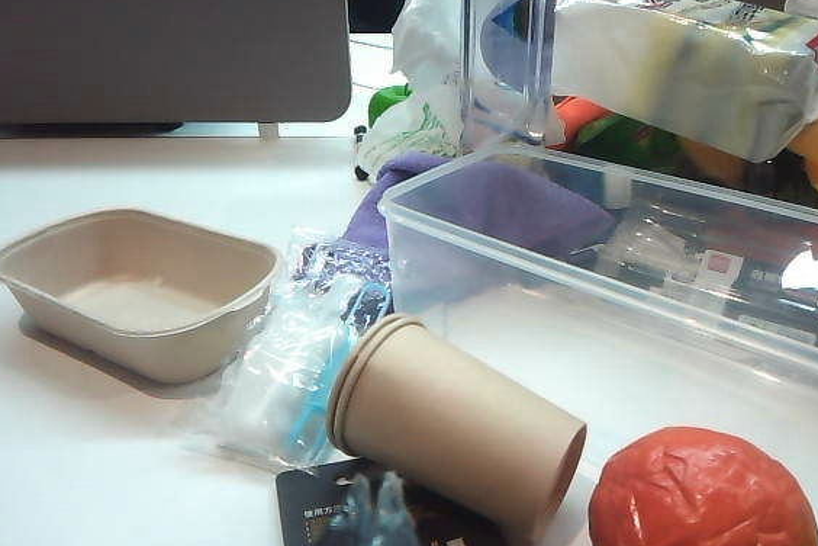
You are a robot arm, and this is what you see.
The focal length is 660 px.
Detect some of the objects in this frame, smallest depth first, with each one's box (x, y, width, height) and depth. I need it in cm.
- clear plastic packet: [183, 231, 207, 241]; 32.9 cm
- purple cloth: [408, 160, 207, 101]; 45.3 cm
- purple cloth: [342, 151, 106, 99]; 46.0 cm

